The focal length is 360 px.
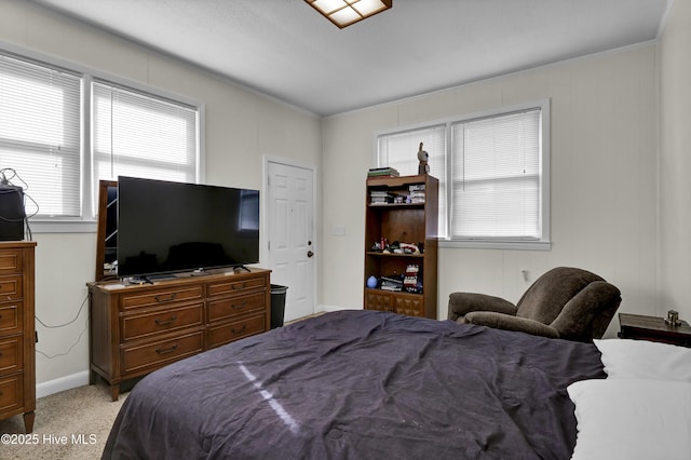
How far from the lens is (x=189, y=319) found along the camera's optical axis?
9.56 feet

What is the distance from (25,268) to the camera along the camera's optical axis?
2.07 m

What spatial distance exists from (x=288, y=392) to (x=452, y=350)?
2.73 ft

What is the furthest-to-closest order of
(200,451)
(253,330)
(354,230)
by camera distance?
1. (354,230)
2. (253,330)
3. (200,451)

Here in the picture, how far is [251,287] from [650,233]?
360cm

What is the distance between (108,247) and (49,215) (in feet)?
1.46

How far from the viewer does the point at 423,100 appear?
429 centimetres

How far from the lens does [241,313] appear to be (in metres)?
3.32

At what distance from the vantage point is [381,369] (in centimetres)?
142

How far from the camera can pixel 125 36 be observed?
117 inches

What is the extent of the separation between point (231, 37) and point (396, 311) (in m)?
3.11

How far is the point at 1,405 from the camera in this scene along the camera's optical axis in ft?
6.54

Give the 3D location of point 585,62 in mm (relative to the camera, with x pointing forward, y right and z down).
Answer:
(3342, 2249, -1572)

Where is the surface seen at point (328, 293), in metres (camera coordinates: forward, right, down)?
(5.12, -0.24, 0.91)

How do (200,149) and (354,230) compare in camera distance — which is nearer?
(200,149)

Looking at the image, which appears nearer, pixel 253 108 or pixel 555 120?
pixel 555 120

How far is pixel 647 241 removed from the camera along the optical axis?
3107 millimetres

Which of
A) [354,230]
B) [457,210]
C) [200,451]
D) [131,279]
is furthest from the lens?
[354,230]

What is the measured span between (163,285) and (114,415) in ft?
2.94

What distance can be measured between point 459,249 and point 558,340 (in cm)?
221

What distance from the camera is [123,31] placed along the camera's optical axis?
2900mm

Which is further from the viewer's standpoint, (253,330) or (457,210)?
(457,210)

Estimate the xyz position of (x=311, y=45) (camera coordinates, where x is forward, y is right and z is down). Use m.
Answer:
(3.15, -0.30, -1.63)
